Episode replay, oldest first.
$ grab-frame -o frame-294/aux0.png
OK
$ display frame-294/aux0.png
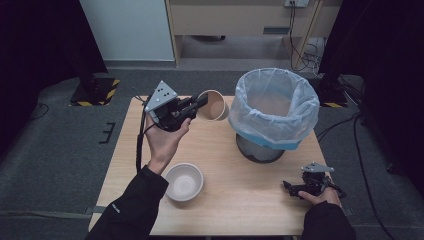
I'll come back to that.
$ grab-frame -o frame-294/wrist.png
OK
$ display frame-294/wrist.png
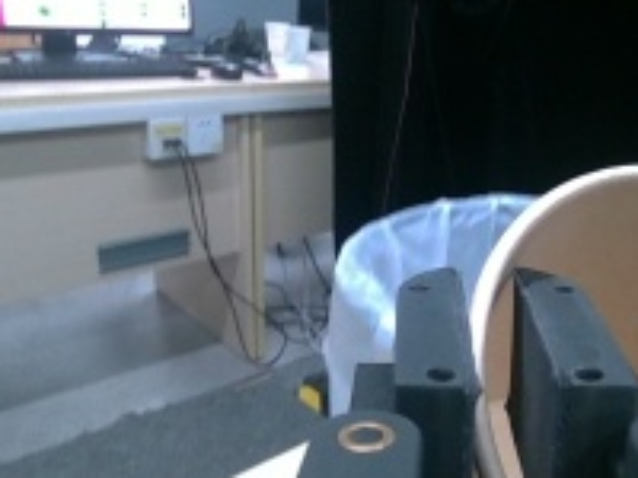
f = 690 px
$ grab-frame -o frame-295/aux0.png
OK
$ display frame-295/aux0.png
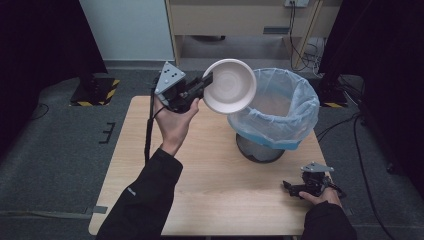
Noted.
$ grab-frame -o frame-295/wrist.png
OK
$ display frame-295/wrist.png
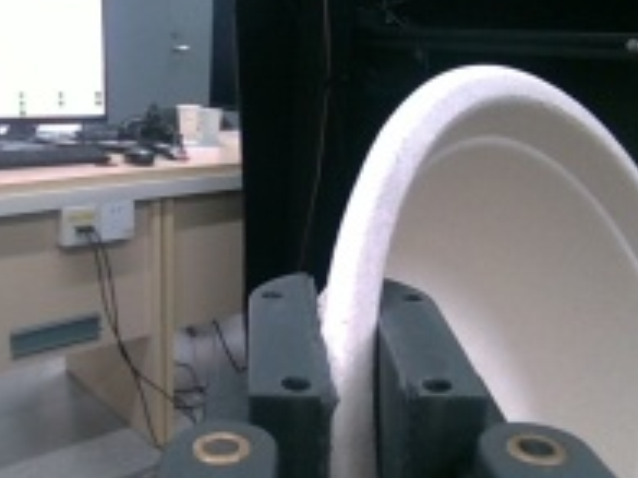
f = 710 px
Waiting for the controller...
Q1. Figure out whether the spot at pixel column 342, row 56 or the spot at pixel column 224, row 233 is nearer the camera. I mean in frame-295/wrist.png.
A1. the spot at pixel column 342, row 56

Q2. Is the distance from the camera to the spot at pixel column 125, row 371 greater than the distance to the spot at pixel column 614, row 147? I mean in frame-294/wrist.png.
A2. yes

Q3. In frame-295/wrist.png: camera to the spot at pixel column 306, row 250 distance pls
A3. 1.52 metres

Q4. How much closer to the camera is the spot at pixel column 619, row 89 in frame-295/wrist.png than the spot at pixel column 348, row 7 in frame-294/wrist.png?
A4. 0.25 metres

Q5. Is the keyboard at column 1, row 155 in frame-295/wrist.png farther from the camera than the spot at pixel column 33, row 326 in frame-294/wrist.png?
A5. no

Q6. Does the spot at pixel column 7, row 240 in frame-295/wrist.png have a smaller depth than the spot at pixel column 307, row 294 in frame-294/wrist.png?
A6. yes

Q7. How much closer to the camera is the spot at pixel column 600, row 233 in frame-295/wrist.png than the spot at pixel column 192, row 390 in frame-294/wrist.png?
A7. 1.57 metres

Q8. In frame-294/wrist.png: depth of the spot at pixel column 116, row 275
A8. 1.62 metres

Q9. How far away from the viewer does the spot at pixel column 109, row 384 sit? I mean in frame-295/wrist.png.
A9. 1.94 metres

